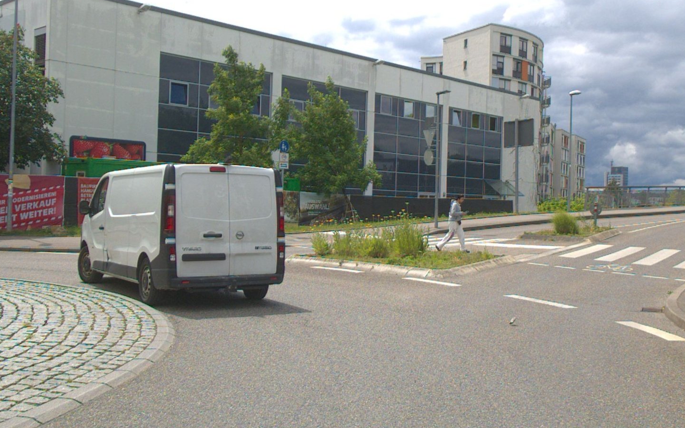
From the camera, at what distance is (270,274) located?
421 inches

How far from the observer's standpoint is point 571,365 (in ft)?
23.7

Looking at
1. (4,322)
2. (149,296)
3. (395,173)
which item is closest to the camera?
(4,322)

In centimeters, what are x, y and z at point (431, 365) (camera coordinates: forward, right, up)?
(719, 83, -134)

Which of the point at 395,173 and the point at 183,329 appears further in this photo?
the point at 395,173

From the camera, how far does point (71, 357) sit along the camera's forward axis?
22.8 ft

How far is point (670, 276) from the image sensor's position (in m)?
15.8

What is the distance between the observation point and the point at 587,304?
11.6 meters

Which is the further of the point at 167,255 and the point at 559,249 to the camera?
the point at 559,249

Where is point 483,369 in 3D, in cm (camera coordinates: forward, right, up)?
(705, 129, -136)

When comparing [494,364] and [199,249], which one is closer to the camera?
[494,364]

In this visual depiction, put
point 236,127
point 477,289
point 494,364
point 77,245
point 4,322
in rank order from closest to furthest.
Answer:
point 494,364 < point 4,322 < point 477,289 < point 77,245 < point 236,127

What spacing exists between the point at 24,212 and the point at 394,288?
1799cm

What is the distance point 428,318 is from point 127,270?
4.71 meters

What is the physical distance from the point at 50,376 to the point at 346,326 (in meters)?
3.92

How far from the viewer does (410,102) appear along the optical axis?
52074 mm

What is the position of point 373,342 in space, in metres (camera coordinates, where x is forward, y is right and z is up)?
(8.22, 0.33, -1.31)

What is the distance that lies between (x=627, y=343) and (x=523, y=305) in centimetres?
301

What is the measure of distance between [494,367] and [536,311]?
3.91 meters

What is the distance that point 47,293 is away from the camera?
12177mm

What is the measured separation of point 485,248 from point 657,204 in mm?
29959

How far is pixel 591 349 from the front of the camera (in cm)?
808

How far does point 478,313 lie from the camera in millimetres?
10654
